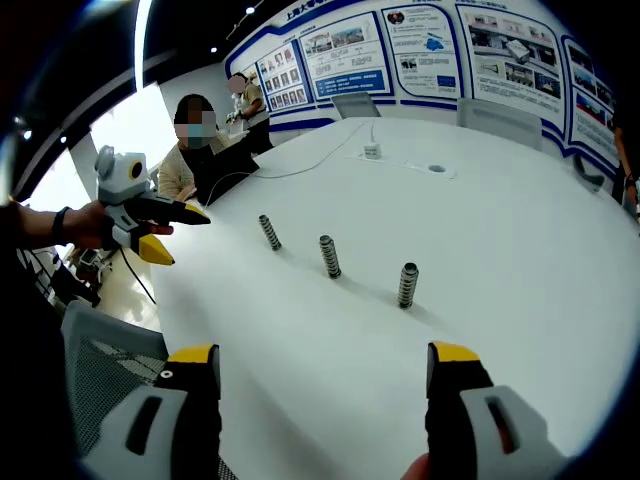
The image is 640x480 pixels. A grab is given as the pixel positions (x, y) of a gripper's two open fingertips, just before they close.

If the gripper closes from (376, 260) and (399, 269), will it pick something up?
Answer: No

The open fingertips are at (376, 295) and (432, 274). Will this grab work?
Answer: Yes

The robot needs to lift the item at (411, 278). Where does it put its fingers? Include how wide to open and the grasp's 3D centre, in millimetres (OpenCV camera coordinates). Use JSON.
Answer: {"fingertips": [[399, 270], [415, 307]], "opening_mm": 45, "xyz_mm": [79, 39, 186]}

